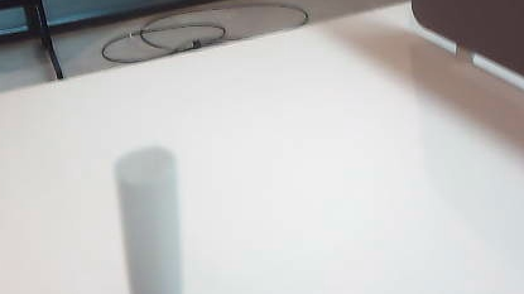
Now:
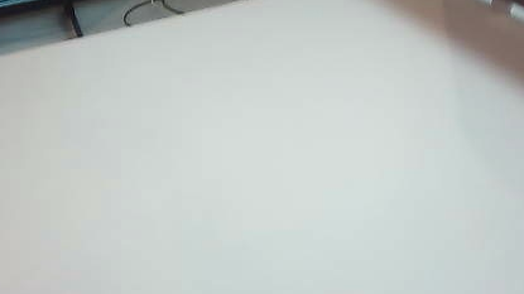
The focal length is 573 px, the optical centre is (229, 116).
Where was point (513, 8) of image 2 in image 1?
[475, 57]
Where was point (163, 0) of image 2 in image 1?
[142, 34]
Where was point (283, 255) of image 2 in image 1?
out of view
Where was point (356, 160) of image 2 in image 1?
[329, 206]
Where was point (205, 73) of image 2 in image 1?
[184, 118]
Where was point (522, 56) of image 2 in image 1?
[484, 104]
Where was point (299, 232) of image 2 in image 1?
[275, 277]
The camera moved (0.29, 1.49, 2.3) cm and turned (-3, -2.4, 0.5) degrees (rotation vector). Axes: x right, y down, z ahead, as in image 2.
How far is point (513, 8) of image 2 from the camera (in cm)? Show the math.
In image 1: (475, 57)
Lens distortion: small
Corrected for the turn = (475, 57) rotated by (3, 2.4, -0.5) degrees = (505, 23)
Shift in y = 23 − 8 = 15 px
Pixels from centre = 23 − 116 = -93 px
Depth = (focal length × move down − pixels from centre × move ahead) / shift = (573 × 1.49 − (-93) × 2.3) / 15 = (853.77 − (-213.9)) / 15 = 1067.67 / 15 = 71.2 cm
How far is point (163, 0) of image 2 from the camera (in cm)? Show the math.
In image 1: (142, 34)
Lens distortion: small
Corrected for the turn = (142, 34) rotated by (3, 2.4, -0.5) degrees = (165, 4)
Shift in y = 4 − 0 = 4 px, too small to triangulate
Depth by eye ≈ 252.5 cm
